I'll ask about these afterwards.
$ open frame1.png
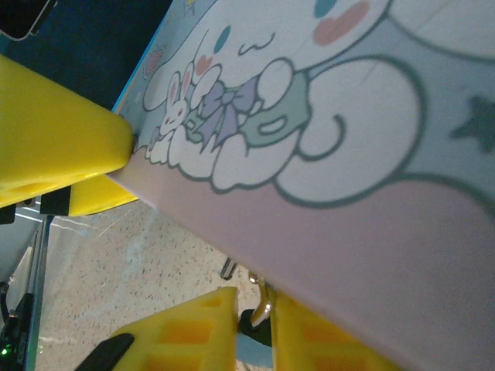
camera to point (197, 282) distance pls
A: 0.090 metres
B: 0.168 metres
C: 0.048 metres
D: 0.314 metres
B
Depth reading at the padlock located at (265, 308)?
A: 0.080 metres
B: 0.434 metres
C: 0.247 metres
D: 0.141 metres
A
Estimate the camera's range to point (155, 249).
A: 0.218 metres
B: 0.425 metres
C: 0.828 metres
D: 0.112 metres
A
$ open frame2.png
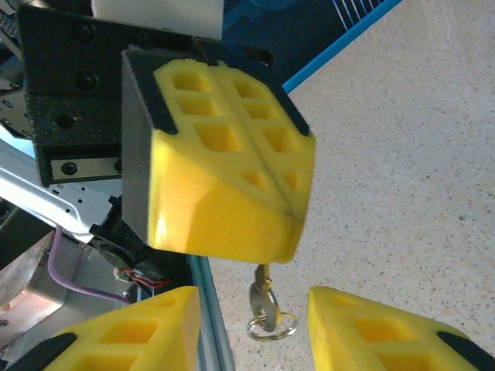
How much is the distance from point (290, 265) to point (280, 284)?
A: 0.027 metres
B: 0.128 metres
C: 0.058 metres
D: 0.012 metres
A
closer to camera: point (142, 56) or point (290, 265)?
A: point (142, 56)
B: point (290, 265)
A
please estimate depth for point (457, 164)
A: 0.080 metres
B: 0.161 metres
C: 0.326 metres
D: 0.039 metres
C
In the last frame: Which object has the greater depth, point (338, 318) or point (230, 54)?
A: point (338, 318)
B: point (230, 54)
B
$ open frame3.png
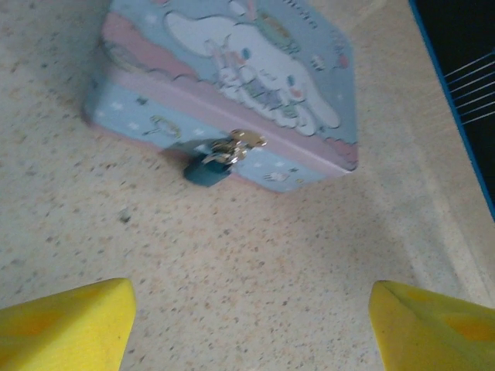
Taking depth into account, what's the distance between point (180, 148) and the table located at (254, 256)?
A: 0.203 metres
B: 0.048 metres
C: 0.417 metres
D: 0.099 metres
D
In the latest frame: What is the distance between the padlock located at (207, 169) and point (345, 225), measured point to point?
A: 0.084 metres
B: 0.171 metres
B
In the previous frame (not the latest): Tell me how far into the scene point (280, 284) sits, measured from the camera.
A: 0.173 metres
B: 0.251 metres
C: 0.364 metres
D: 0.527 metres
C
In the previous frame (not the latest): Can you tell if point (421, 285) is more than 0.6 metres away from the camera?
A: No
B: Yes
A
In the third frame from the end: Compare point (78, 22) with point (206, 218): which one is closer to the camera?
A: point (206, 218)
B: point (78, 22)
A
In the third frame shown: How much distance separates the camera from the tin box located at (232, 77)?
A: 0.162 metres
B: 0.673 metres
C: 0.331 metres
A
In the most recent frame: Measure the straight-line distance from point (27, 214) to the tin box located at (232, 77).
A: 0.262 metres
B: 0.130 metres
B
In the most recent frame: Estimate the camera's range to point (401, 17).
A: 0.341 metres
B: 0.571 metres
B
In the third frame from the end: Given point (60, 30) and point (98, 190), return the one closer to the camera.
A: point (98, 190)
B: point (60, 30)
A
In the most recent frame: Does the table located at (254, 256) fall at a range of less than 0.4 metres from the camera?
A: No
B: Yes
B
